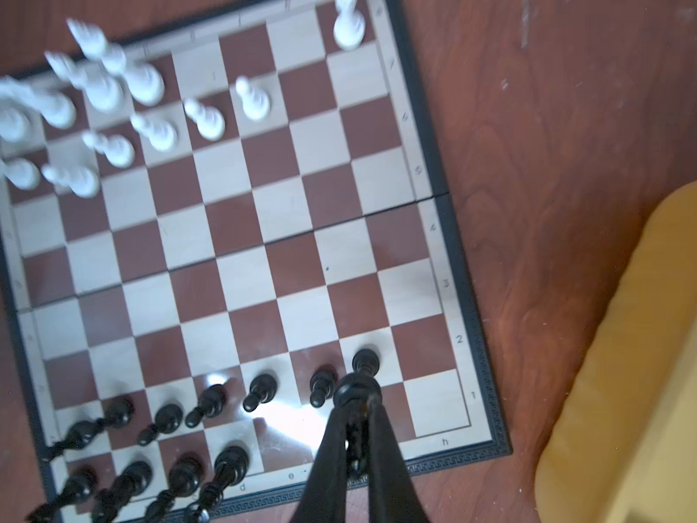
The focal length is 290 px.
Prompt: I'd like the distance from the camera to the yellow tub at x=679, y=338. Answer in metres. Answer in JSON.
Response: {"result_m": 0.120}

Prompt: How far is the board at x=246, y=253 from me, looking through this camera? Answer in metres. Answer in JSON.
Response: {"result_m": 0.181}

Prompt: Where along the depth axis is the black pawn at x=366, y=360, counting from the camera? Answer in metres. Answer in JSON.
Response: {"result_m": 0.169}

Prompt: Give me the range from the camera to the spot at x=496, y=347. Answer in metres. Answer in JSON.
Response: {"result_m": 0.184}

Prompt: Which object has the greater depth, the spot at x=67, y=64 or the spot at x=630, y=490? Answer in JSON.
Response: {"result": "spot at x=67, y=64"}

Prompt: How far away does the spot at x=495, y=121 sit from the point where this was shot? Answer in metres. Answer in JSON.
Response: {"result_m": 0.185}

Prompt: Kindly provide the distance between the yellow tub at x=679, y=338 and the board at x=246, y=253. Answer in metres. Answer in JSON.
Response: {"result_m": 0.213}

